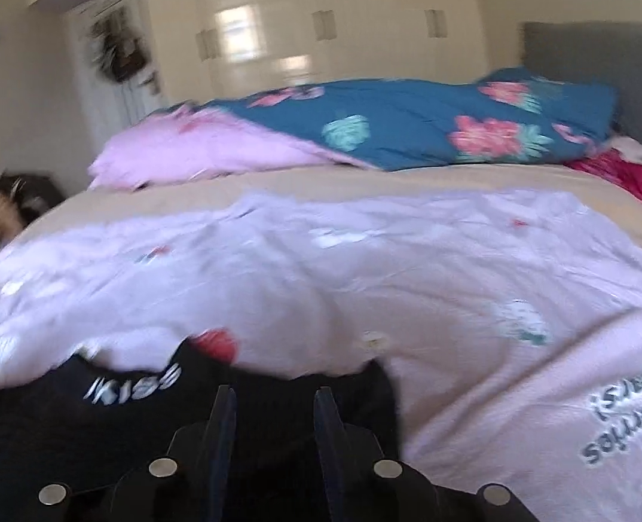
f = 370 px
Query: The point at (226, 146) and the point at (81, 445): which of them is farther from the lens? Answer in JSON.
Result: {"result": "point at (226, 146)"}
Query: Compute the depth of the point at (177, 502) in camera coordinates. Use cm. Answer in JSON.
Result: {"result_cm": 5.9}
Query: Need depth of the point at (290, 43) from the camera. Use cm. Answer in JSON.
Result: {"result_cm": 221.3}
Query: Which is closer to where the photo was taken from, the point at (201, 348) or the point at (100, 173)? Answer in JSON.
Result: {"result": "point at (201, 348)"}
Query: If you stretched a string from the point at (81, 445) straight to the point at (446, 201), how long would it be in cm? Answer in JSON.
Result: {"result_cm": 58.5}
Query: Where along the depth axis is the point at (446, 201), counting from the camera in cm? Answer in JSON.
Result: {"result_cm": 57.7}
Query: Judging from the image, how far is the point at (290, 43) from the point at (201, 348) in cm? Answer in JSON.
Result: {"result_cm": 249.1}
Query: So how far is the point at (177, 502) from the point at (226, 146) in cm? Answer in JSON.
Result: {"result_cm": 108.4}
